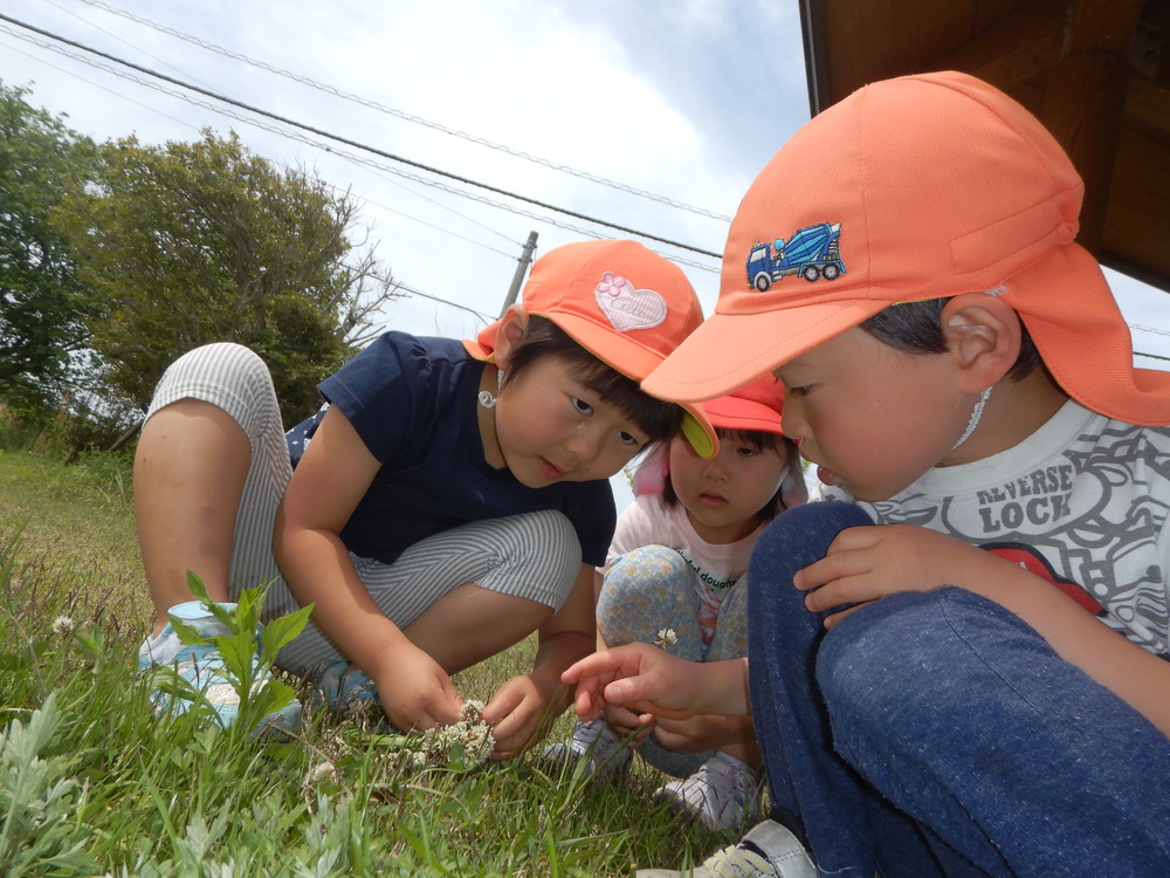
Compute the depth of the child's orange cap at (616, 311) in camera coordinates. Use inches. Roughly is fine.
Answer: 35 inches
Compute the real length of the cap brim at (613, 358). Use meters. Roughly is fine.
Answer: 0.20 meters
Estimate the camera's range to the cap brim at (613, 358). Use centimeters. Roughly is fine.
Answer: 85 centimeters
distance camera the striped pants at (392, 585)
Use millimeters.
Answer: 978 millimeters
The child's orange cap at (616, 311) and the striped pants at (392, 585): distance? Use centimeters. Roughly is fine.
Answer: 32 centimeters
